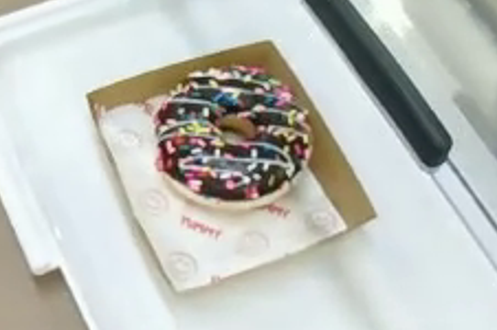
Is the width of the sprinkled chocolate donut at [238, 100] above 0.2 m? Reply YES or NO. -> NO
